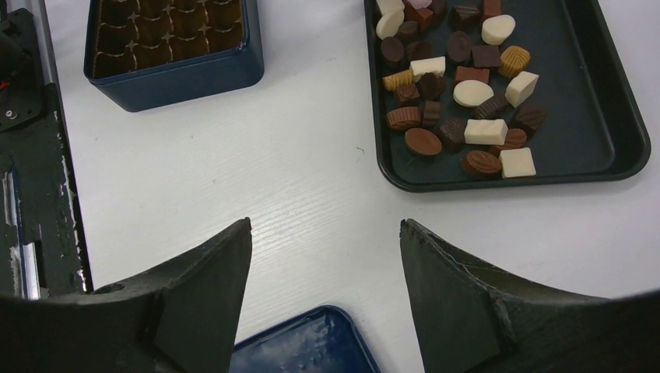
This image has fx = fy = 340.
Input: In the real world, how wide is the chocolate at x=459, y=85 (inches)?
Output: 1.5 in
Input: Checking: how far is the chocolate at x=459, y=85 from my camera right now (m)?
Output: 0.340 m
